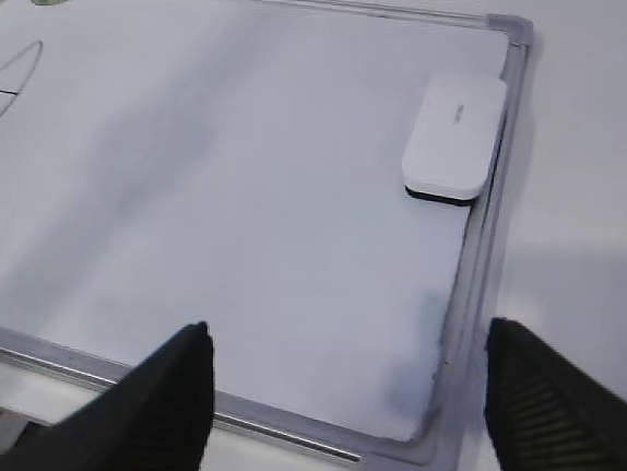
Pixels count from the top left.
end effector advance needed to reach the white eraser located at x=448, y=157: 28.0 cm.
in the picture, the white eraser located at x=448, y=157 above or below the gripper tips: Above.
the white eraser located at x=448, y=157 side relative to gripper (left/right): Right.
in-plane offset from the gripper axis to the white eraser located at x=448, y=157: Right 7.9 cm, down 3.2 cm.
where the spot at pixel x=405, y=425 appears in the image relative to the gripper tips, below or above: Below.
